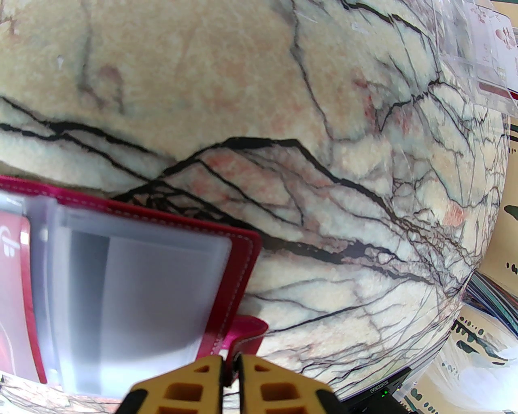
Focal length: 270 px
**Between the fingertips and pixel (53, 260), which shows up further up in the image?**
Pixel (53, 260).

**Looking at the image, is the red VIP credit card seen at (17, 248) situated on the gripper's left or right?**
Left.

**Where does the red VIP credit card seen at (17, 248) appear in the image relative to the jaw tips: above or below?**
Above.

